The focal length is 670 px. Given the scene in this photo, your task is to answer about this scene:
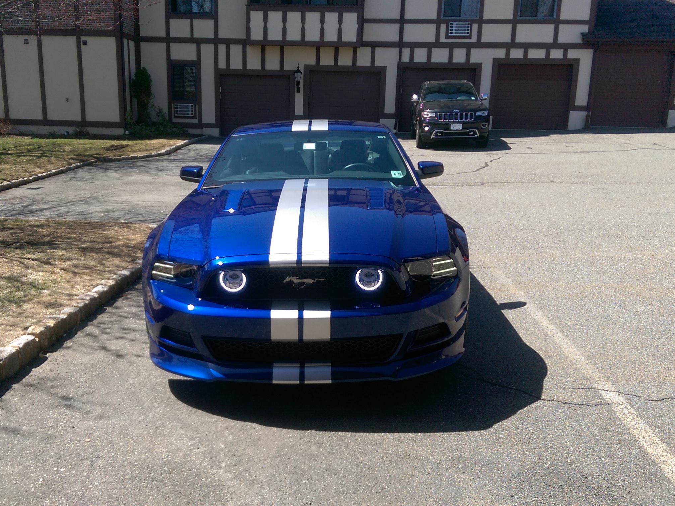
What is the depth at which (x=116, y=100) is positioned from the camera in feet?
71.4

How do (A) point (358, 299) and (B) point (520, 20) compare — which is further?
(B) point (520, 20)

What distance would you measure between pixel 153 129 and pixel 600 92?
51.7ft

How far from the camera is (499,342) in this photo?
479 cm

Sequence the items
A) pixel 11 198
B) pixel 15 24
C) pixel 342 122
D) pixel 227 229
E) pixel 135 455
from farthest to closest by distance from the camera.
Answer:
pixel 15 24 > pixel 11 198 > pixel 342 122 > pixel 227 229 > pixel 135 455

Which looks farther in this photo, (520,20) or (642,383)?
(520,20)

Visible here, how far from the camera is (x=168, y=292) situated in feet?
12.2

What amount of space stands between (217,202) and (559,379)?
8.15 ft

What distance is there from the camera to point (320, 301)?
141 inches

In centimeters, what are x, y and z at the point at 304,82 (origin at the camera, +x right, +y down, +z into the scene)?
(-117, -603, 2367)

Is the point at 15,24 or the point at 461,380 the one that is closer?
the point at 461,380

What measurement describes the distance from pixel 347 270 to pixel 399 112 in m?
21.3

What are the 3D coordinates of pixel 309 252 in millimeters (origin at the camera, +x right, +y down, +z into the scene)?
(-151, -1, 3622)

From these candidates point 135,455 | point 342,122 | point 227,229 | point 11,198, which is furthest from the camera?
point 11,198

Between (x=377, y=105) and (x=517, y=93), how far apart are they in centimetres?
501

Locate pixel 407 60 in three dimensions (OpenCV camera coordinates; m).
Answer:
(2.46, -6.79, 23.77)

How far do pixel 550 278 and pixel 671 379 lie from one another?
227cm

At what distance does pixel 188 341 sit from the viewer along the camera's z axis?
3.69 m

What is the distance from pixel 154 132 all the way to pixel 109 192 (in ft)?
36.1

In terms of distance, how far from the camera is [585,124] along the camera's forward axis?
79.8ft

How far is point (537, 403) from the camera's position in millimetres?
3873

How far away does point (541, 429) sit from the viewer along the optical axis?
3.58 metres

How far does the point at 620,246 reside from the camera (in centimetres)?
765
